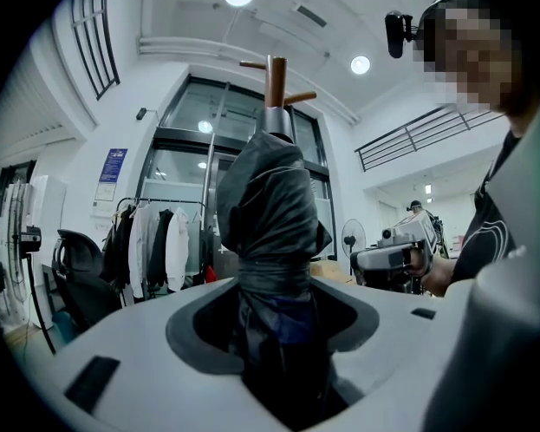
Input: How far off is the point at (247, 108) from whoever took this picture?
(A) 225 centimetres (B) 358 centimetres
Output: (A) 225 centimetres
Input: Does the point at (192, 180) or the point at (354, 111) sit farther from the camera?
(A) the point at (354, 111) (B) the point at (192, 180)
Output: (A) the point at (354, 111)
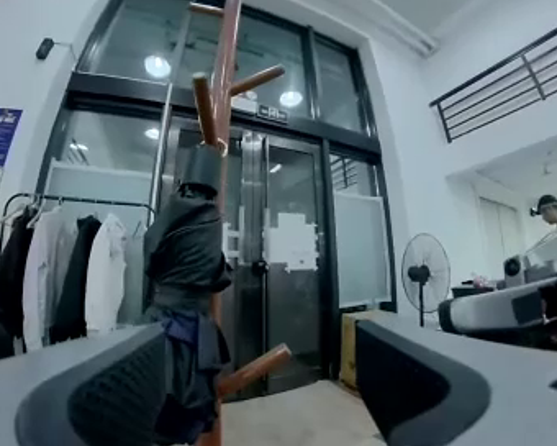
Input: How far off is the point at (308, 194) from whoever took this picture?
(A) 84 centimetres (B) 241 centimetres (C) 407 centimetres (D) 142 centimetres
Output: (B) 241 centimetres
Input: Does the point at (53, 156) or the point at (416, 72) sit farther from the camera?
(A) the point at (416, 72) (B) the point at (53, 156)
Output: (A) the point at (416, 72)
